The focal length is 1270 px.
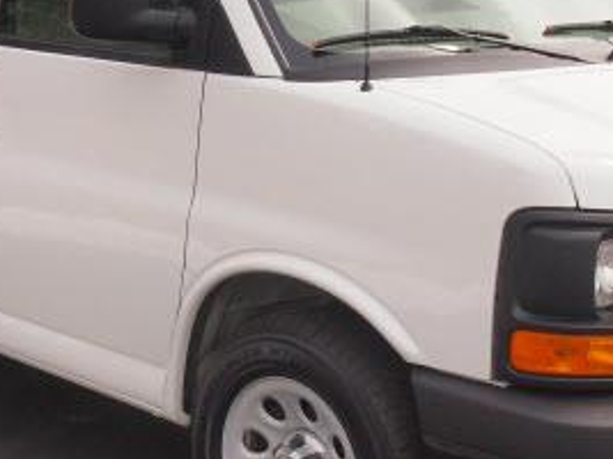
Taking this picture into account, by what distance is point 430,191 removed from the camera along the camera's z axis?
2.88m

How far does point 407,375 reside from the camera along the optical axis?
3053 mm

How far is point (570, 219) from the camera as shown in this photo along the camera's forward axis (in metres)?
2.71

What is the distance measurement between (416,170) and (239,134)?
1.89ft

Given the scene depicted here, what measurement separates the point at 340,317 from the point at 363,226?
0.30 m

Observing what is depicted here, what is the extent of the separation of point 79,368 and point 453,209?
1496 millimetres

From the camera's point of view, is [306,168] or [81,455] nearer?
[306,168]

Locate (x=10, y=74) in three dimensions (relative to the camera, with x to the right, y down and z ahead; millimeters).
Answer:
(-915, -479, 3896)

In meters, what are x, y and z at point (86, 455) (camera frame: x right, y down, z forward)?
(-0.78, 0.80, 4.49)

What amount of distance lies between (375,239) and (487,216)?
324mm

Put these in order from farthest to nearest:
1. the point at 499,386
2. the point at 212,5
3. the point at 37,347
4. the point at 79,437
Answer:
the point at 79,437 → the point at 37,347 → the point at 212,5 → the point at 499,386

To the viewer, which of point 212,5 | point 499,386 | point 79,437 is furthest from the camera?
point 79,437

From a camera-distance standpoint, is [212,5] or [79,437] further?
[79,437]

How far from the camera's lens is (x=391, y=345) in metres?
3.00

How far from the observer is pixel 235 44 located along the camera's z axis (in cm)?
330

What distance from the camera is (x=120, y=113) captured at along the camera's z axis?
358 cm

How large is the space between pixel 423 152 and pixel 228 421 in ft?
3.25

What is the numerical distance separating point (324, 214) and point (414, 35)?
656mm

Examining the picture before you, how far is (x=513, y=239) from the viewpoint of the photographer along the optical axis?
275 cm

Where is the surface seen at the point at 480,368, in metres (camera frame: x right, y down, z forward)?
(0.39, 0.31, 2.83)

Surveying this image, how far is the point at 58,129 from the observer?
376cm

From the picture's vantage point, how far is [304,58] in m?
3.25
